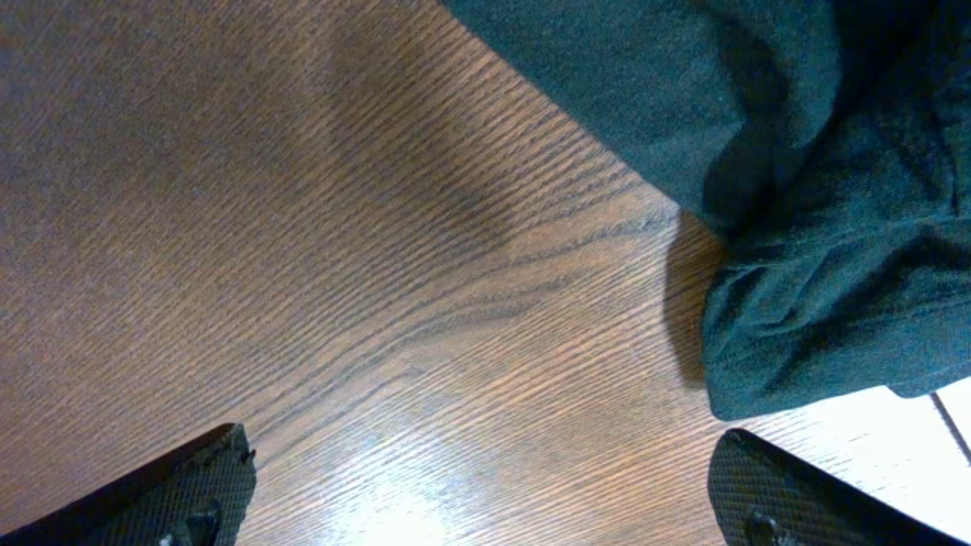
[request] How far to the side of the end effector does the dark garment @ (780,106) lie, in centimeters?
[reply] 7.0 centimeters right
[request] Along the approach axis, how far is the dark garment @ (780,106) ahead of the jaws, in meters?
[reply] 0.048 meters
